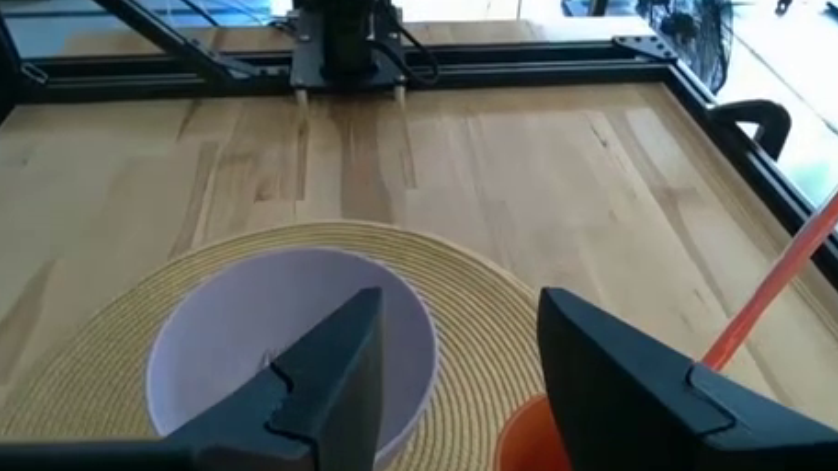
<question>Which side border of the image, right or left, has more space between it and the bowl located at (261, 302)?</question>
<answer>right</answer>
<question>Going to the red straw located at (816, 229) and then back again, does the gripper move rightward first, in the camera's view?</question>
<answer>yes</answer>
